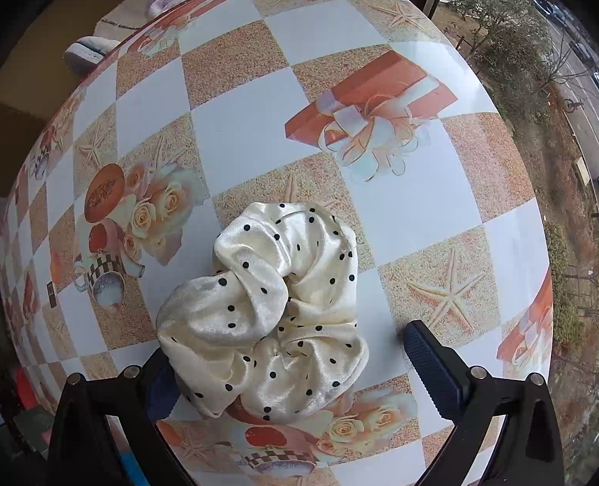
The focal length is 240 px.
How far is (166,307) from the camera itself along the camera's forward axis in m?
0.071

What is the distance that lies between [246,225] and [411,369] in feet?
0.365

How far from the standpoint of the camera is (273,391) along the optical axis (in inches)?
2.80

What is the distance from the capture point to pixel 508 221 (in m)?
0.100

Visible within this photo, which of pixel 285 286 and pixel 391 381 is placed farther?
pixel 391 381

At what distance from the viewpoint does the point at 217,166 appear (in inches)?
4.61

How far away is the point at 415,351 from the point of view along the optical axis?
0.091 metres

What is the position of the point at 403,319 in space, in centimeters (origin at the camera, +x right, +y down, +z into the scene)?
(5.2, 3.8, 10.7)

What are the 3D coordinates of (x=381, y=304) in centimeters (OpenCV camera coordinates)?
(4.0, 3.0, 10.9)

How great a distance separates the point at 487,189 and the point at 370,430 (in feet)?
0.521

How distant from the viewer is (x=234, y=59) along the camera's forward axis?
0.117 metres

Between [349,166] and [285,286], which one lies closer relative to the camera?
[285,286]

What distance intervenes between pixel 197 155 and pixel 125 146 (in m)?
0.068

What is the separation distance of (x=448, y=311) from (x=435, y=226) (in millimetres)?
45

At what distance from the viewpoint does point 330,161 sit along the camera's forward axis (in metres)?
0.111

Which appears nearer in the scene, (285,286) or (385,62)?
(285,286)

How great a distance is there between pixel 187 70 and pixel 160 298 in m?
0.152

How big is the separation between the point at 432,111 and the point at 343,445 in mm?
209

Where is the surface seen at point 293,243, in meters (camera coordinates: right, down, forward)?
(-0.002, 0.000, 0.093)

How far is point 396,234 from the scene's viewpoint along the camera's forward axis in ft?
0.354

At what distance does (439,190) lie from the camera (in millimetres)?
105
